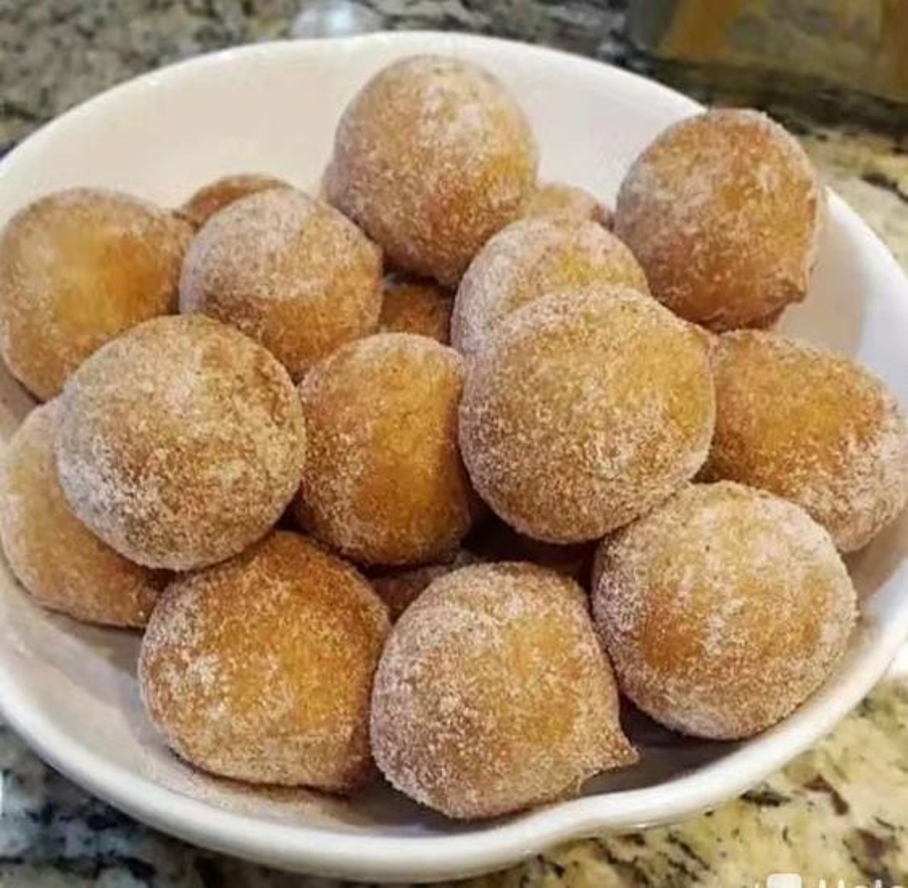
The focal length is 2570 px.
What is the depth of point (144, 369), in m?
0.431
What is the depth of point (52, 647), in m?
0.453
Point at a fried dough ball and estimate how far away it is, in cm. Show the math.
Position in the image: (723, 608)
Opposite edges: (607, 650), (842, 566)
Apparent size = sqrt((842 - 607)^2 + (650 - 566)^2) = 250 px
True size: about 4.1 cm
Depth = focal length * true size / apparent size = 2570 * 4.1 / 250 = 42.1 cm
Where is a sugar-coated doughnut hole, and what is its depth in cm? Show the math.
Position in the image: (494, 693)
Opposite edges: (436, 809), (558, 577)
Apparent size = sqrt((558 - 436)^2 + (809 - 577)^2) = 262 px
True size: about 4.2 cm
Depth = focal length * true size / apparent size = 2570 * 4.2 / 262 = 41.2 cm
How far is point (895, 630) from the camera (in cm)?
44.1
